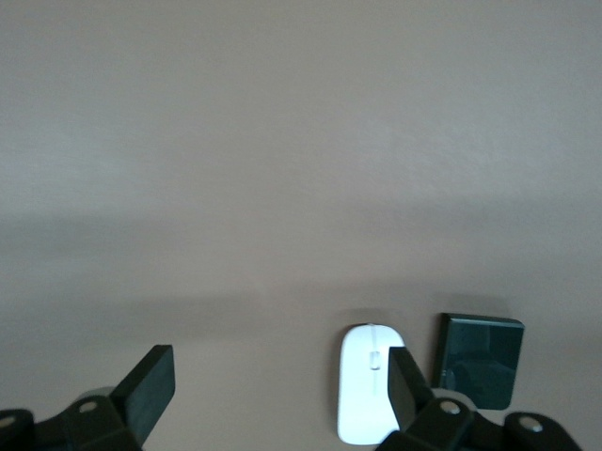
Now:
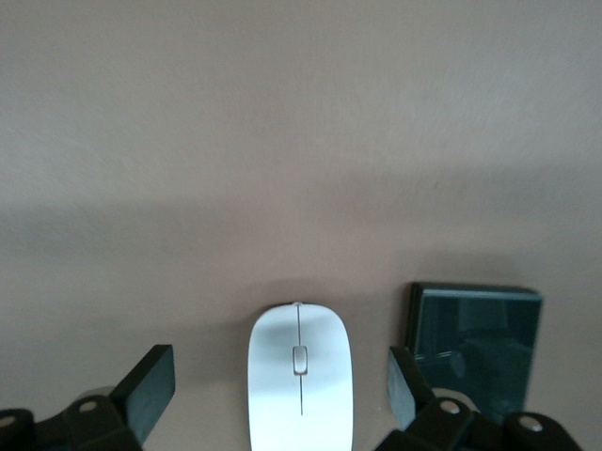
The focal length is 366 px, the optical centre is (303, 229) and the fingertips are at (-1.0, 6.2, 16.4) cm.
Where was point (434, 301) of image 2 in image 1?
[457, 326]
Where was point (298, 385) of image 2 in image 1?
[372, 376]
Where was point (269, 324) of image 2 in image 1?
[355, 337]
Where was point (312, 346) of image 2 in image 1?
[382, 352]
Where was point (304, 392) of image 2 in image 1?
[376, 381]
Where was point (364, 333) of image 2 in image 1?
[411, 346]
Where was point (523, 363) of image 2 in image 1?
[506, 382]
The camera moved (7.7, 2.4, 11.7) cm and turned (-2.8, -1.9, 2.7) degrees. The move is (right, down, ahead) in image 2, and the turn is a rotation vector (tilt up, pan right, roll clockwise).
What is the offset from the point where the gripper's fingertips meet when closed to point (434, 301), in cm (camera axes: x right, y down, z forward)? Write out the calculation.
In image 1: (457, 326)
Lens distortion: small
With the camera's turn undone = (457, 326) rotated by (2.8, 1.9, -2.7) degrees = (474, 301)
Disparity in x = 474 − 434 = 40 px
Pixels from centre = 474 − 303 = 171 px
Depth = (focal length × move right − pixels from centre × move ahead) ÷ disparity = (366 × 7.7 − 171 × 11.7) ÷ 40 = (2818.2 − 2000.7) ÷ 40 = 817.5 ÷ 40 = 20.4 cm
Right of the camera = (x − centre x) × depth ÷ focal length = (434 − 303) × 20.4 ÷ 366 = 7.3 cm
Down from the camera = (y − centre y) × depth ÷ focal length = (301 − 229) × 20.4 ÷ 366 = 4.0 cm
From the fingertips = (right, down, depth) − fingertips = (7.3, 4.0, 20.4) − (-1.0, 6.2, 16.4) = (8.3, -2.2, 4.0) cm
Between the fingers? no
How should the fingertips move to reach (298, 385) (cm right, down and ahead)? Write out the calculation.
In image 1: (372, 376)
Lens distortion: small
With the camera's turn undone = (372, 376) rotated by (2.8, 1.9, -2.7) degrees = (390, 353)
Disparity in x = 390 − 298 = 92 px
Pixels from centre = 390 − 303 = 87 px
Depth = (focal length × move right − pixels from centre × move ahead) ÷ disparity = (366 × 7.7 − 87 × 11.7) ÷ 92 = (2818.2 − 1017.9) ÷ 92 = 1800.3 ÷ 92 = 19.6 cm
Right of the camera = (x − centre x) × depth ÷ focal length = (298 − 303) × 19.6 ÷ 366 = -0.3 cm
Down from the camera = (y − centre y) × depth ÷ focal length = (385 − 229) × 19.6 ÷ 366 = 8.4 cm
From the fingertips = (right, down, depth) − fingertips = (-0.3, 8.4, 19.6) − (-1.0, 6.2, 16.4) = (0.7, 2.2, 3.2) cm
Between the fingers? no
